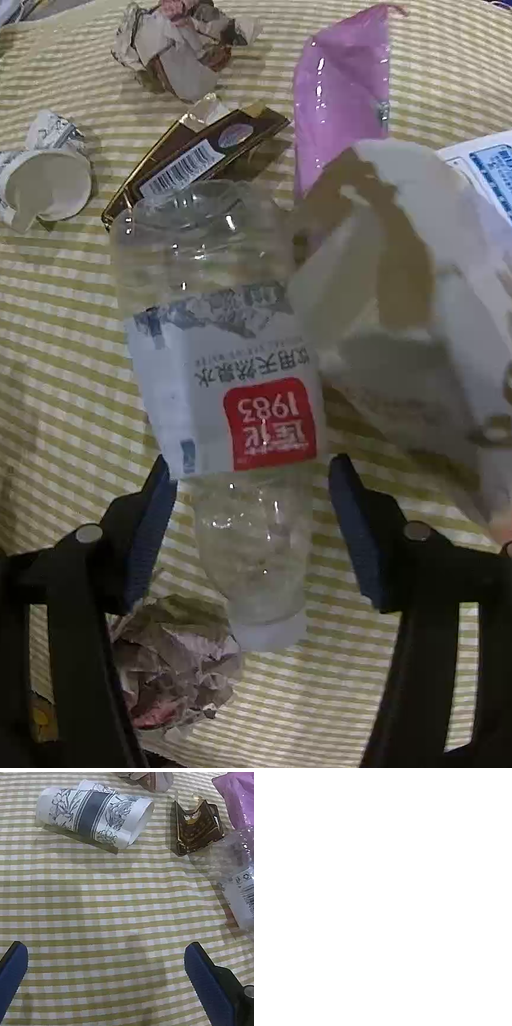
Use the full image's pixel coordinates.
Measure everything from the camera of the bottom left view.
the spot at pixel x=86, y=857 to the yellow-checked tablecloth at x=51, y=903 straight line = 5.2 cm
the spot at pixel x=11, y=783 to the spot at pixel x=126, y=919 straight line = 19.0 cm
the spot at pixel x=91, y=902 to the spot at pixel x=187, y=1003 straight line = 11.9 cm
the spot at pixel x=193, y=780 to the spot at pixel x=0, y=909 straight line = 29.4 cm
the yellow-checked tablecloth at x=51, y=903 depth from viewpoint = 17.4 cm
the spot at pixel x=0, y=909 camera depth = 16.1 cm
